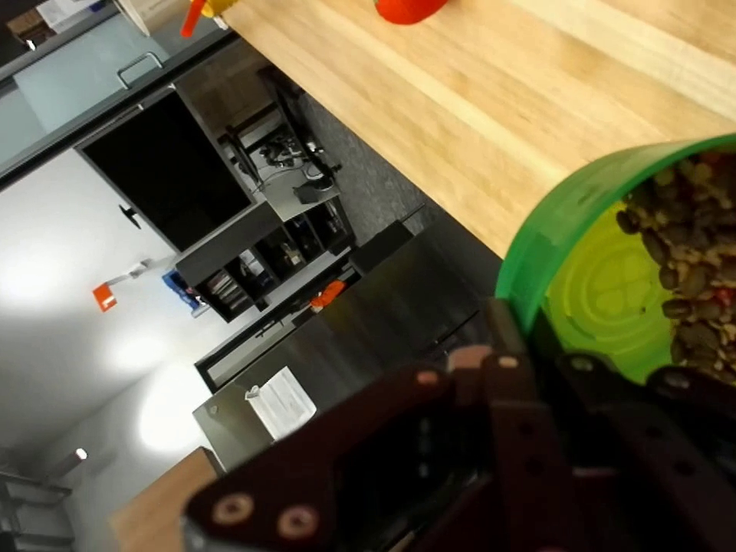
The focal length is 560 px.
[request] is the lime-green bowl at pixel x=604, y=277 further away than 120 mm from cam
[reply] Yes
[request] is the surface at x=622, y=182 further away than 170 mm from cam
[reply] No
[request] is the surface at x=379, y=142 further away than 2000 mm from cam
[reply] No
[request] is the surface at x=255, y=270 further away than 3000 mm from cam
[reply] Yes
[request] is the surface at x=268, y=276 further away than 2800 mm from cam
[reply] Yes
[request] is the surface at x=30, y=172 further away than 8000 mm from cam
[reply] No
